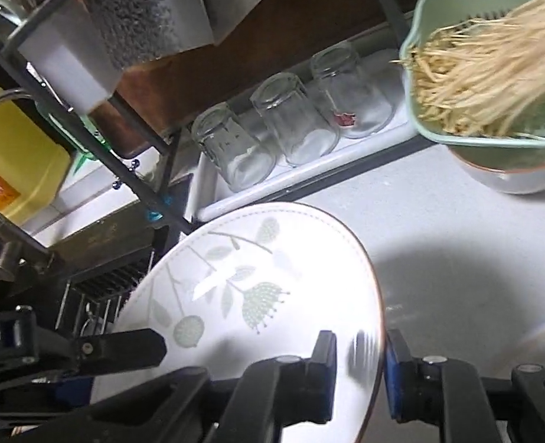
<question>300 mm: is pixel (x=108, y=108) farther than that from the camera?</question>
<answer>Yes</answer>
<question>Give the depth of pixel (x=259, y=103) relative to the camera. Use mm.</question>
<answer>~419 mm</answer>
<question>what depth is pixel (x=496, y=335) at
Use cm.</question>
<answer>~25.3 cm</answer>
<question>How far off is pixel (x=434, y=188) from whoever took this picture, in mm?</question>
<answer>~348 mm</answer>
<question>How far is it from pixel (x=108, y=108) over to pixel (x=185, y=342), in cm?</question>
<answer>~35.7 cm</answer>
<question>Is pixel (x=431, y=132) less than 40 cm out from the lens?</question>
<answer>Yes</answer>
